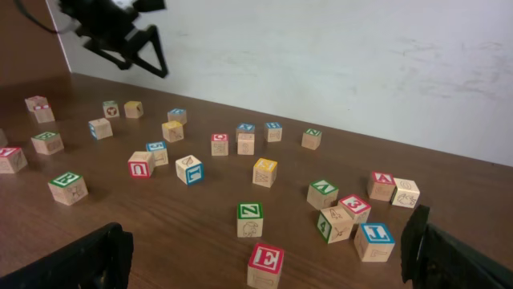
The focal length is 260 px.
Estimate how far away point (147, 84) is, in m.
0.822
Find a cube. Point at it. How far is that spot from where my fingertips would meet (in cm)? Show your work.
Where the fingertips would meet: at (253, 239), depth: about 9.5 cm
Cube: at (68, 189), depth: about 34.0 cm
Forward = object depth - fingertip depth = 34.0 - 9.5 = 24.5 cm
Right of the fingertips: about -24.5 cm
Down from the fingertips: about 2.5 cm
Distance = sqrt(forward^2 + right^2 + down^2) = sqrt(24.5^2 + (-24.5)^2 + 2.5^2) = 34.7 cm
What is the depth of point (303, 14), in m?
0.548
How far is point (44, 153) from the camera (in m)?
0.459
